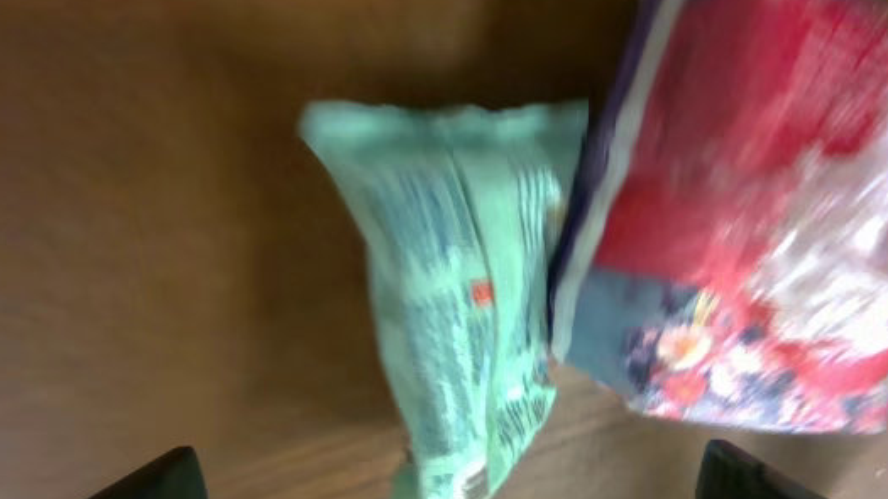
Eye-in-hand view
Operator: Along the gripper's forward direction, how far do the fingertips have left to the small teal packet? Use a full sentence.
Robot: Counting only the direction the gripper points, the small teal packet is ahead of the jaw tips by 46 millimetres.
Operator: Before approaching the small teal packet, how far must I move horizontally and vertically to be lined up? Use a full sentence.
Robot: For the TCP to aim directly at the small teal packet, the required in-plane correction is 0 millimetres left and 40 millimetres up.
